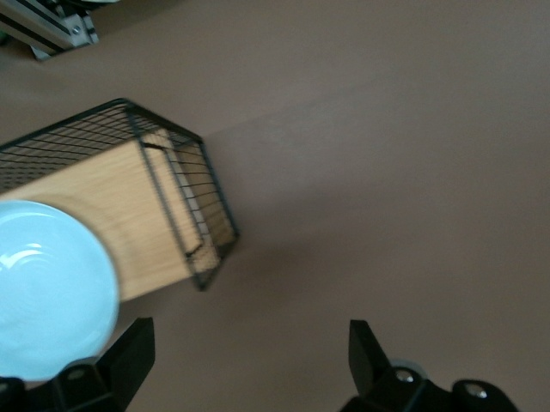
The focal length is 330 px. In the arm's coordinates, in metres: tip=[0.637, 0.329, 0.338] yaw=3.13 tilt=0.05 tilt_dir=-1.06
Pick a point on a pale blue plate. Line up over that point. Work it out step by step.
Pale blue plate: pixel (58, 278)
Where the gripper would land: (273, 230)
Error right in the picture ~ -0.219 m
Error up in the picture ~ -0.026 m
Picture right, in the arm's axes = (cos(yaw), sin(yaw)) = (cos(3.13), sin(3.13)) = (-1.000, 0.012)
Picture up, in the arm's axes = (-sin(yaw), cos(yaw)) = (-0.012, -1.000)
Move = error right * picture right + error up * picture up = -0.219 * (-1.000, 0.012) + (-0.026) * (-0.012, -1.000) = (0.219, 0.023) m
New position = tip + move = (0.637, 0.329) + (0.219, 0.023) = (0.856, 0.352) m
Distance to move = sqrt(0.219**2 + 0.023**2) = 0.220 m
Already lined up (within 0.02 m)? 0.220 >= 0.02, so no
